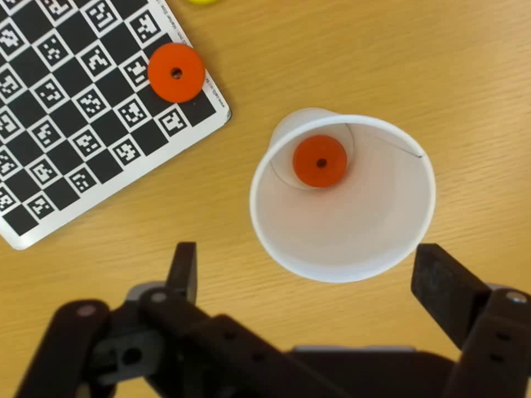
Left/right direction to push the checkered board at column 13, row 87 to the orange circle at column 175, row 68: right.
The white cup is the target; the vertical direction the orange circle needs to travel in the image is down.
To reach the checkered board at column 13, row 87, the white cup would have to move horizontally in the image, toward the left.
